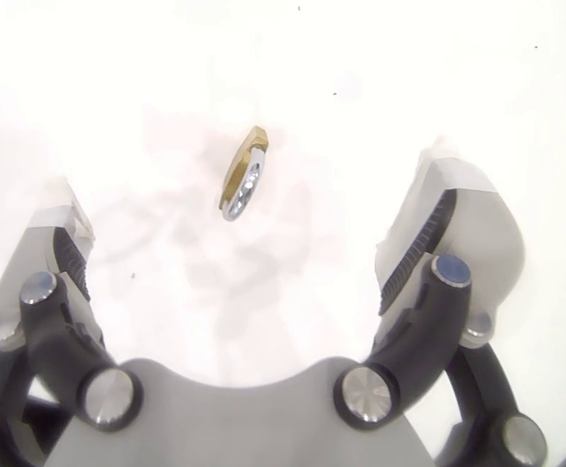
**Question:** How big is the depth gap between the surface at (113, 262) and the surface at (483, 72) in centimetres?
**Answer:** approx. 3.5 centimeters

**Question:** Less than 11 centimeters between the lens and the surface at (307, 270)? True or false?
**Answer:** false

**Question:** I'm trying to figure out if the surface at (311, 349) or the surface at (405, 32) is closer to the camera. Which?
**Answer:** the surface at (405, 32)

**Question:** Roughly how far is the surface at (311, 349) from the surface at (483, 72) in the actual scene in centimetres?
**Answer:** approx. 21.8 centimeters

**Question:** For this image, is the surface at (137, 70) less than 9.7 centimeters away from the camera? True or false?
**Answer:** false

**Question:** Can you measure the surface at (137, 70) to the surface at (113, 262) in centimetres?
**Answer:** approx. 12.7 centimeters

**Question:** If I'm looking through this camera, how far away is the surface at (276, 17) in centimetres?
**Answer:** approx. 16.9 centimeters

